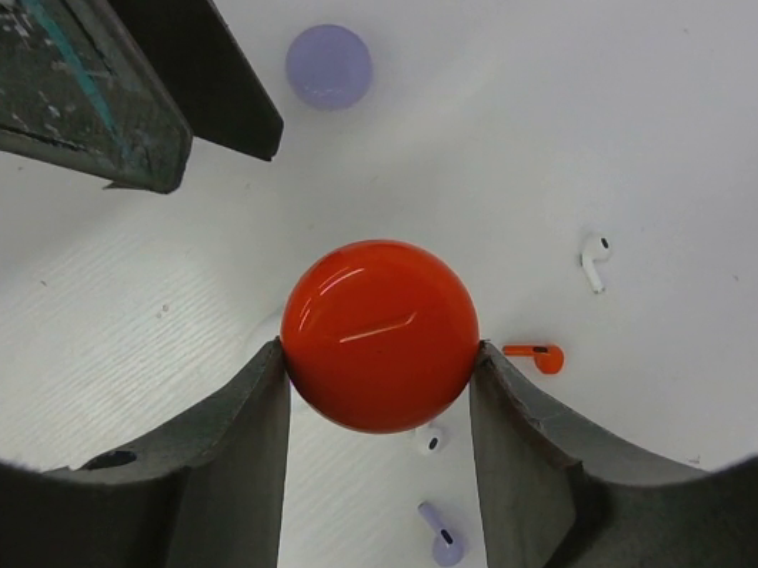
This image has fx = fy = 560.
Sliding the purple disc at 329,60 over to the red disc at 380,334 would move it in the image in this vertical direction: down.
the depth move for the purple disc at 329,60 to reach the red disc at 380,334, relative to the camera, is closer
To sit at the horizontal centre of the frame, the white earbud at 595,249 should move left.
